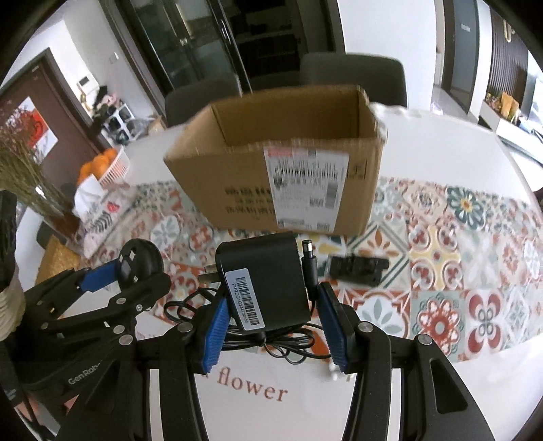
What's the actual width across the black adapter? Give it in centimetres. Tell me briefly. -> For the black adapter, the width is 4 cm.
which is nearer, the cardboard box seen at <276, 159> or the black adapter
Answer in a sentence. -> Looking at the cardboard box seen at <276, 159> and the black adapter, the camera sits closer to the black adapter.
